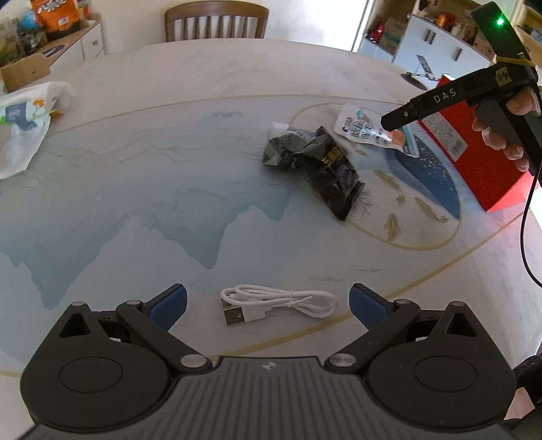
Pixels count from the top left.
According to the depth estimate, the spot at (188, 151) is 23.7 cm from the camera.
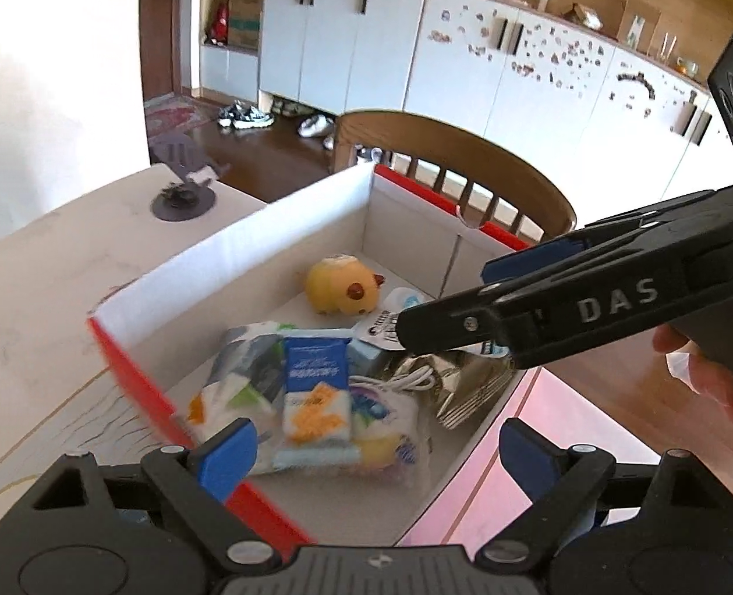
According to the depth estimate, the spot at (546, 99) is 153.4 cm from the camera.
